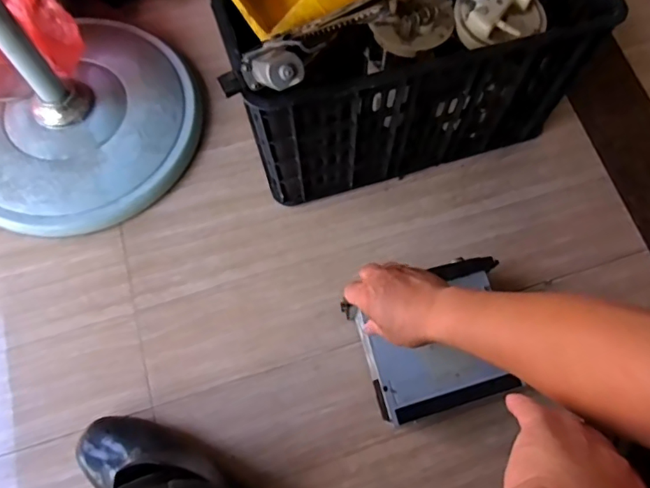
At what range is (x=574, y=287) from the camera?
78.8 centimetres

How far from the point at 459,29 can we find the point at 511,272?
376mm

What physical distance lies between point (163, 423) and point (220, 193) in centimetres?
35.0

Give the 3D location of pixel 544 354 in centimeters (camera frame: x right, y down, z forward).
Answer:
(15.8, 7.9, 35.3)

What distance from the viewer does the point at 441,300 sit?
0.455 m

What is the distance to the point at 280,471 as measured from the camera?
0.708 meters

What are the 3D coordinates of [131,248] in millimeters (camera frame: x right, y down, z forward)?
(-295, 7, 822)

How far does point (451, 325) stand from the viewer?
44.2 centimetres

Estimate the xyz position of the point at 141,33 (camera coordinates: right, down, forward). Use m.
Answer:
(-0.321, -0.372, 0.937)

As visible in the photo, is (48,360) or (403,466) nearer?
(403,466)

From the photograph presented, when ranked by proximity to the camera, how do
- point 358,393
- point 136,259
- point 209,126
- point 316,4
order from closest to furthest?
point 316,4 < point 358,393 < point 136,259 < point 209,126

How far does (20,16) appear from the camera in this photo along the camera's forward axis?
29.09 inches

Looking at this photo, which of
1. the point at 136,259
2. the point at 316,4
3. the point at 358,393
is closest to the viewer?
the point at 316,4

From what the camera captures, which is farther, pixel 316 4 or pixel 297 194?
pixel 297 194

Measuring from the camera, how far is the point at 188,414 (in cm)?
72.5

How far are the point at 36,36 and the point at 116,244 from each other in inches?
12.25

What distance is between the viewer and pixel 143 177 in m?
0.834

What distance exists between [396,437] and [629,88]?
0.745m

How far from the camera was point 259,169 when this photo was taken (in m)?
0.855

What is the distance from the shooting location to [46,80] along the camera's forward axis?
31.36 inches

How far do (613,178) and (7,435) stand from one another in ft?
3.352

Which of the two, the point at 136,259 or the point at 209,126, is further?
the point at 209,126

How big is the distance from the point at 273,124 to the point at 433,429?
0.467 meters
